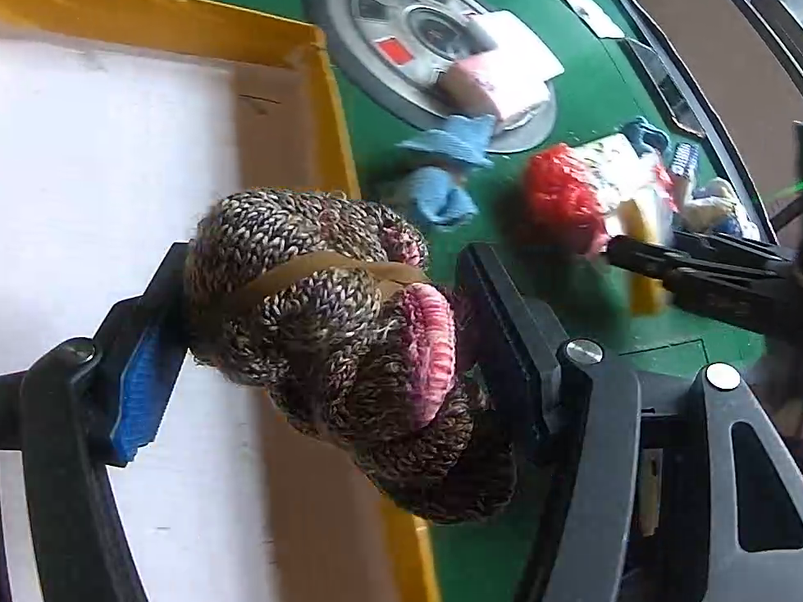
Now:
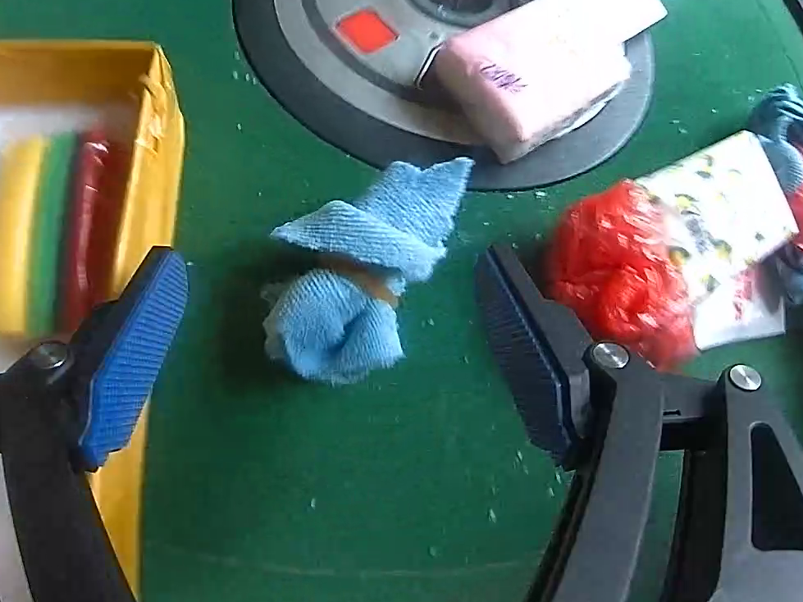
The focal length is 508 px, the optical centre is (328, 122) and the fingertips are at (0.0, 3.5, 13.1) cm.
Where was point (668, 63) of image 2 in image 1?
[564, 101]
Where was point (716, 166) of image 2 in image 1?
[605, 147]
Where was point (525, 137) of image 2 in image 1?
[503, 119]
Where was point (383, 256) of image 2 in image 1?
[462, 158]
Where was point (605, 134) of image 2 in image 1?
[534, 132]
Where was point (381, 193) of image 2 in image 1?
[453, 128]
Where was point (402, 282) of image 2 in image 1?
[465, 179]
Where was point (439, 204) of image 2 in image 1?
[481, 139]
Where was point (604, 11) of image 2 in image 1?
[531, 62]
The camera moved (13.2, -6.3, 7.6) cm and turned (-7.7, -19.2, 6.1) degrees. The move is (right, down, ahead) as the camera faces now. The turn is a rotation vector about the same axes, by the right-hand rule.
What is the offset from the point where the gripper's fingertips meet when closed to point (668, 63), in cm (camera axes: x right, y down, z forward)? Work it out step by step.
Same point in image 1: (564, 101)
Lens distortion: too large to triangulate
Depth by eye ≈ 23.0 cm
Right of the camera ≈ 18.5 cm
Down from the camera ≈ -3.2 cm
From the fingertips = (right, down, depth) - fingertips = (18.5, -3.2, 23.0) - (0.0, 3.5, 13.1) = (18.5, -6.7, 9.9) cm
Is that point where the fingertips would close? no
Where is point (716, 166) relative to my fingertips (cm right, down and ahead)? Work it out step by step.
Same point in image 1: (605, 147)
Lens distortion: too large to triangulate
Depth by eye ≈ 15.7 cm
Right of the camera ≈ 15.4 cm
Down from the camera ≈ 1.8 cm
From the fingertips = (right, down, depth) - fingertips = (15.4, 1.8, 15.7) - (0.0, 3.5, 13.1) = (15.4, -1.7, 2.6) cm
Is that point where the fingertips would close? no
